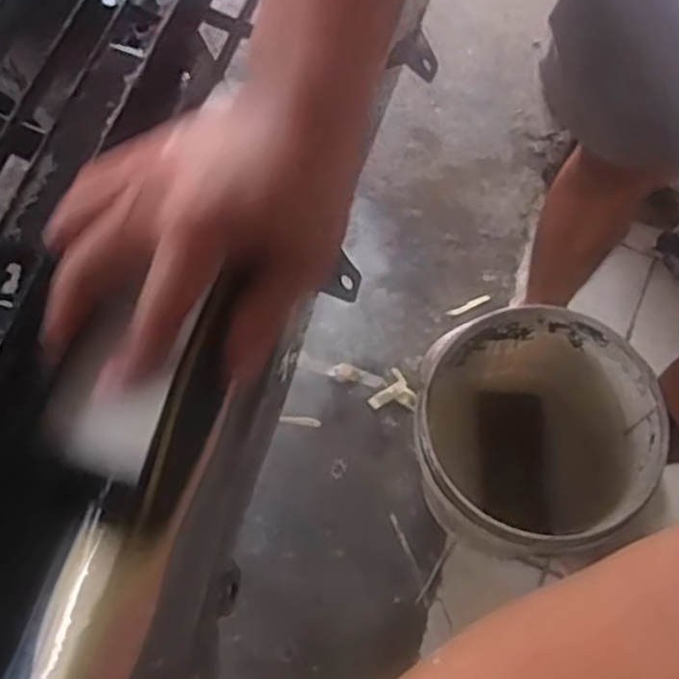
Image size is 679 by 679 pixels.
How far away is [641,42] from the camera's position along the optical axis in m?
0.64

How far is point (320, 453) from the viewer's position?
122.6cm

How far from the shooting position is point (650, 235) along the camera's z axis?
139.9 centimetres

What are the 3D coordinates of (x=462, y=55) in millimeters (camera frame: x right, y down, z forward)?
(272, -613, 1618)

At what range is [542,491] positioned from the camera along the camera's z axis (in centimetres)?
108.4

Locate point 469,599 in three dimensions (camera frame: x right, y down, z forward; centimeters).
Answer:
(20.2, 39.8, 112.7)

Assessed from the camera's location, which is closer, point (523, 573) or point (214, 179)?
point (214, 179)

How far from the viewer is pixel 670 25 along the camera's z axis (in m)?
0.59

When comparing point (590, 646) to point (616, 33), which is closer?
point (590, 646)

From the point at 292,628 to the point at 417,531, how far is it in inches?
9.50

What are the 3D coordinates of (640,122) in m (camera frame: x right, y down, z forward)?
(0.297, -0.213, 0.720)

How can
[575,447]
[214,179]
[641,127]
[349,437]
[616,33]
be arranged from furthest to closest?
[349,437] > [575,447] > [641,127] > [616,33] > [214,179]

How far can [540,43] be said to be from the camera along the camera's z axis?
5.330 ft

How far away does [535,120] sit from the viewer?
1.54m

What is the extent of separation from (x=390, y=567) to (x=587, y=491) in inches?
12.99

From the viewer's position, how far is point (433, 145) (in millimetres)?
1484

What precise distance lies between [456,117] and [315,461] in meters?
0.77

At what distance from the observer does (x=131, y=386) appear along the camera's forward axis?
1.079ft

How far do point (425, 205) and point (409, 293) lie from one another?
0.19 metres

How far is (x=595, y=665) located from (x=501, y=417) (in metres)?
0.92

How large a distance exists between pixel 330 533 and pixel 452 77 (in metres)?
0.99

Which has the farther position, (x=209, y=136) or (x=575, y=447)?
(x=575, y=447)

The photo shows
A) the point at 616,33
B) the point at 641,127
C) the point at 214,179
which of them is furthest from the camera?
the point at 641,127
